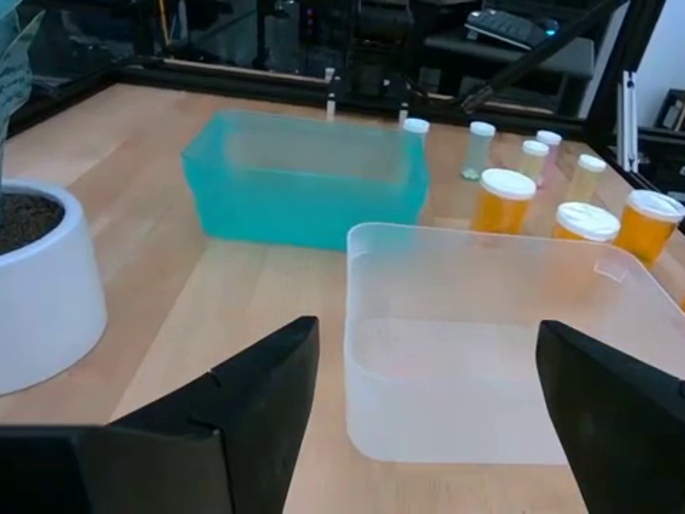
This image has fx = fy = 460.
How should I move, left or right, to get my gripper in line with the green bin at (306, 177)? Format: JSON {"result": "left"}
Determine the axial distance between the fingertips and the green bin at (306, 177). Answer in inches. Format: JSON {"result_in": 9.7}
